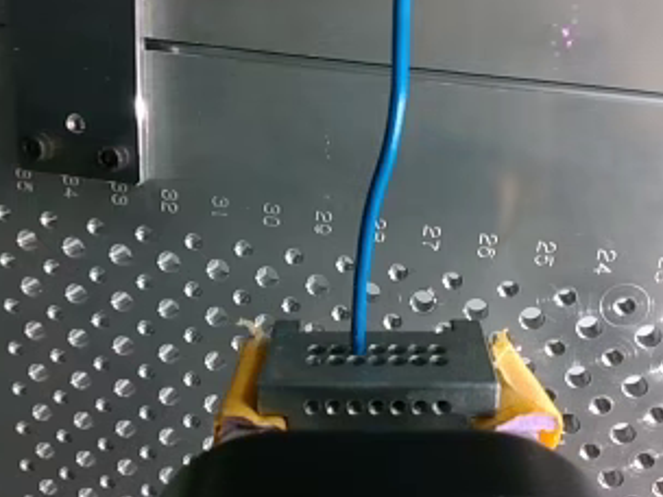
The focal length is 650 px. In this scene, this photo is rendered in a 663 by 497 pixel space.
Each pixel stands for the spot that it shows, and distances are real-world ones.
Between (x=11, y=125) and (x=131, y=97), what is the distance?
0.054 m

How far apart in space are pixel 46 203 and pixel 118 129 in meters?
0.048

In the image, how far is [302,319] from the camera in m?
0.255

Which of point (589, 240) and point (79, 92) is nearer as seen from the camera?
point (589, 240)

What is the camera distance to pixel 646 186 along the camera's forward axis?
21.2 cm

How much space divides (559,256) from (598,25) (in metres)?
0.075

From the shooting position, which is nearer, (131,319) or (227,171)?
(227,171)

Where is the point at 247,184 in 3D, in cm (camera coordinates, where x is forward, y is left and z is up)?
(24.4, 3.1, 2.4)

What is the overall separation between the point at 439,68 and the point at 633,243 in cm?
8.8

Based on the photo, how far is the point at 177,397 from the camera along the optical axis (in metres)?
0.279

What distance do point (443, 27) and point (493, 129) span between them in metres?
0.037

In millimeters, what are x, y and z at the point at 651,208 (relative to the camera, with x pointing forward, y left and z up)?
(214, -106, 13)

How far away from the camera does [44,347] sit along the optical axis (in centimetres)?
28.6

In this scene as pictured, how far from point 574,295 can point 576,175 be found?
0.142ft

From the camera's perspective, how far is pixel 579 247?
0.223 metres

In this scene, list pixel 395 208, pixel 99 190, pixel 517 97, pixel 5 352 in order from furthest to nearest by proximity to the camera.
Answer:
pixel 5 352
pixel 99 190
pixel 395 208
pixel 517 97

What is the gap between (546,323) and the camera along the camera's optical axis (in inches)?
9.19

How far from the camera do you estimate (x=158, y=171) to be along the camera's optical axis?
250 millimetres

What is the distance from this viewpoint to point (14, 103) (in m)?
0.255

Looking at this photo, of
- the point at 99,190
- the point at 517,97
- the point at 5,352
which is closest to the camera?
the point at 517,97

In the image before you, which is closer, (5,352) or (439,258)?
(439,258)

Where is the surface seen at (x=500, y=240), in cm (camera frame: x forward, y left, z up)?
(22.8, -5.9, 0.3)

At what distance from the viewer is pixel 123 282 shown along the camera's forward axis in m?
0.268
